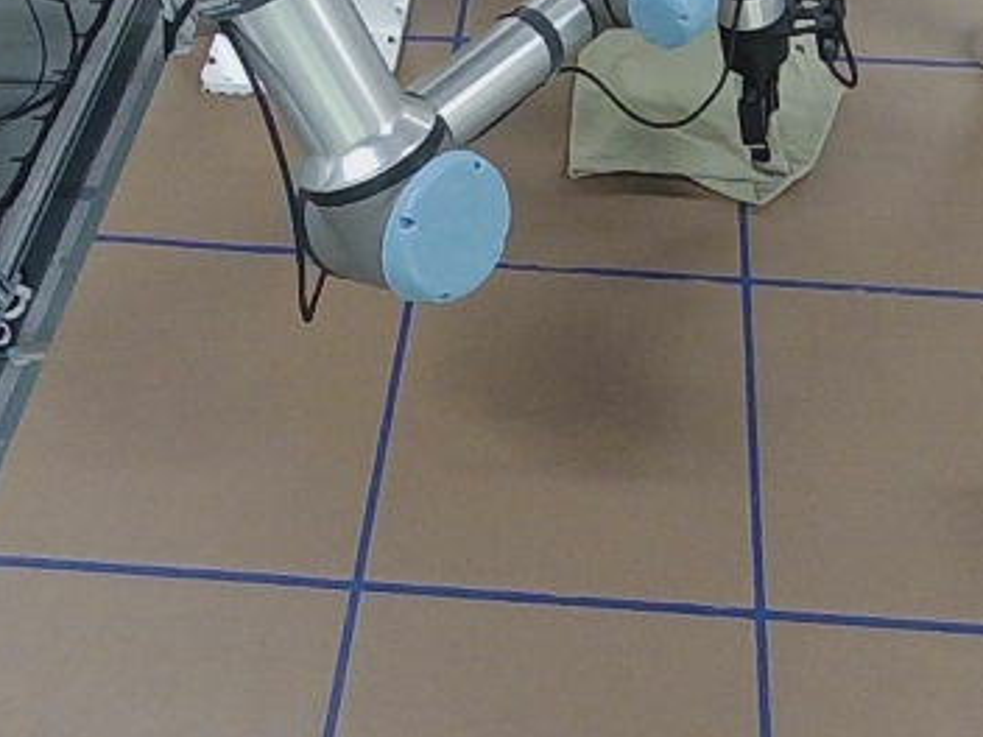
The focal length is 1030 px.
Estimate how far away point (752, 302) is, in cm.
122.5
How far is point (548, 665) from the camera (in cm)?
98.1
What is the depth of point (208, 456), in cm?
110.6
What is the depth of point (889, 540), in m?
1.055
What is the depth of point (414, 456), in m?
1.103
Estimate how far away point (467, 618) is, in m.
1.005
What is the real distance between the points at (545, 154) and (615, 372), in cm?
34.4
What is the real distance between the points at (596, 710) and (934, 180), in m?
0.799
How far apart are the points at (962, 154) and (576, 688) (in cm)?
85.2
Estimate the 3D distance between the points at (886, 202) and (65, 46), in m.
2.041
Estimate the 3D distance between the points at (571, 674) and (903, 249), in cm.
65.8
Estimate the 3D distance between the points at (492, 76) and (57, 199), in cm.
172.0
